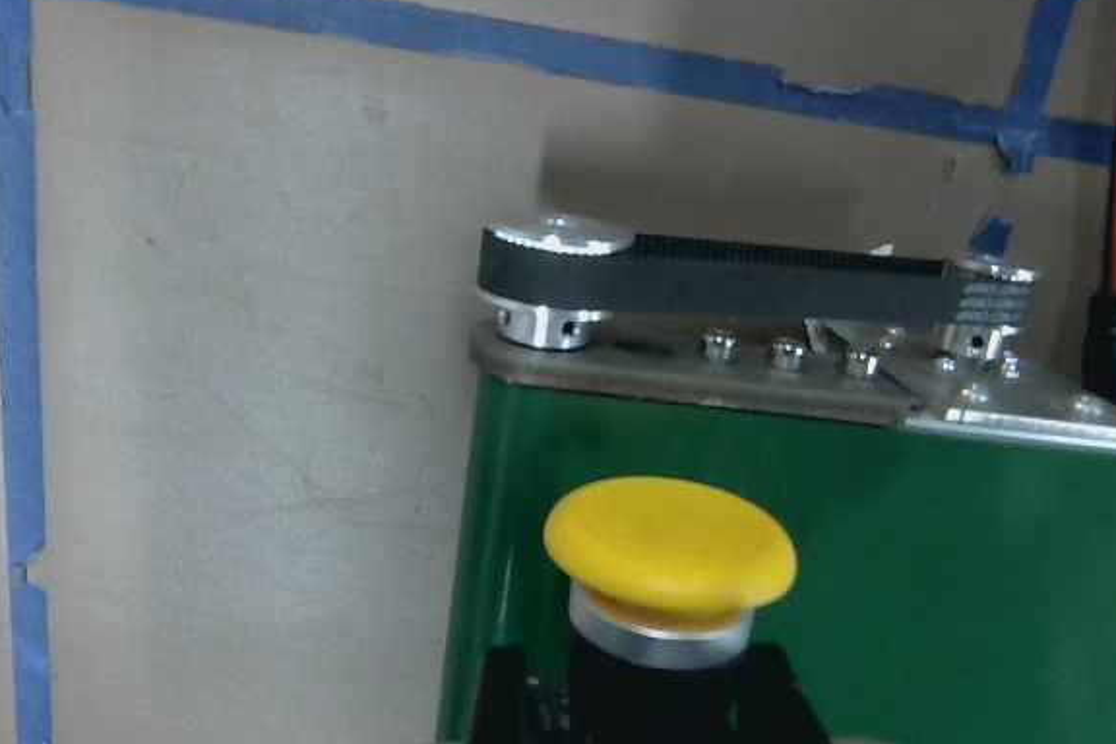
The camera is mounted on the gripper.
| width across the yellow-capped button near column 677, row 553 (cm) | 4 |
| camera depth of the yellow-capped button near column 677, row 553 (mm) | 139 |
